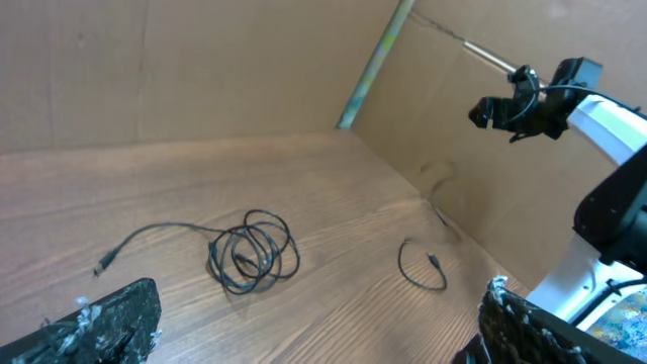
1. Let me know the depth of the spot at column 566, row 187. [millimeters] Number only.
806
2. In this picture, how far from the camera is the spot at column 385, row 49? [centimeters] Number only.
107.6
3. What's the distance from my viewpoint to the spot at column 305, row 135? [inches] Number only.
42.3
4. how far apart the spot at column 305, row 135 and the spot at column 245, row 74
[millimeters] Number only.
322
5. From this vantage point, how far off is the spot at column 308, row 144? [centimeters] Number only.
103.9
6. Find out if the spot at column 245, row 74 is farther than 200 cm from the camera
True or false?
False.
